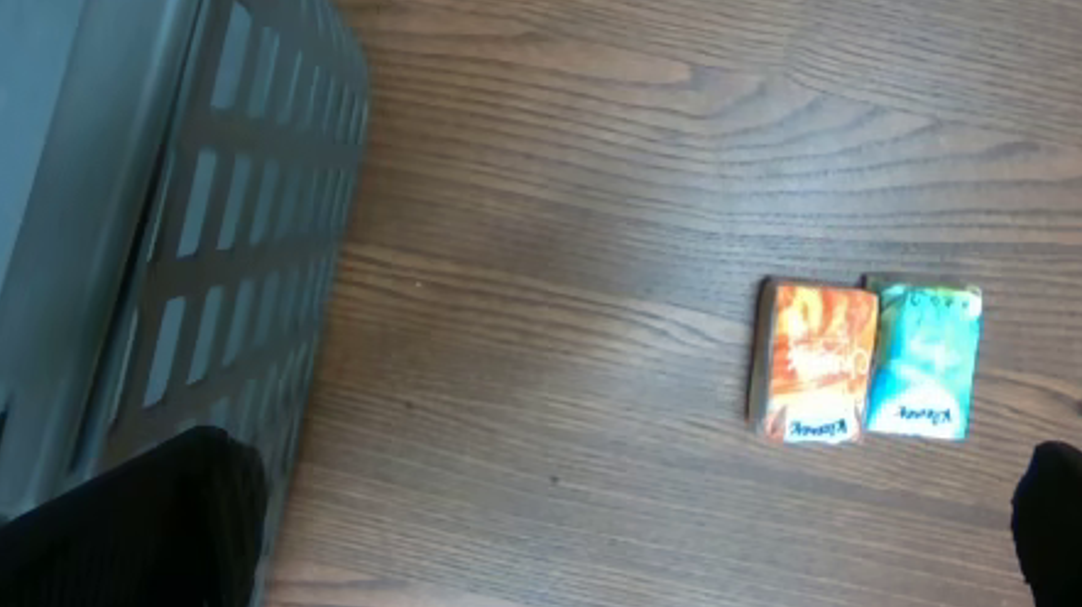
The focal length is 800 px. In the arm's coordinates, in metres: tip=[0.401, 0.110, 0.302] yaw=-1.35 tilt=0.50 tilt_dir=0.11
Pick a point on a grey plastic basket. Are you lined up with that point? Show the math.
Grey plastic basket: pixel (106, 62)
Where the gripper would land: (590, 288)
Gap right in the picture: about -0.075 m
Gap up in the picture: about 0.054 m
Picture right, in the arm's axes = (cos(yaw), sin(yaw)) = (cos(-1.35), sin(-1.35)) = (0.219, -0.976)
Picture up, in the arm's axes = (-sin(yaw), cos(yaw)) = (0.976, 0.219)
Move = gap right * picture right + gap up * picture up = -0.075 * (0.219, -0.976) + 0.054 * (0.976, 0.219) = (0.036, 0.085) m
Target = tip + move = (0.401, 0.110) + (0.036, 0.085) = (0.437, 0.195) m
Distance to move = sqrt(0.036^2 + 0.085^2) = 0.092 m
Lined up (within 0.02 m)? 0.092 >= 0.02, so no
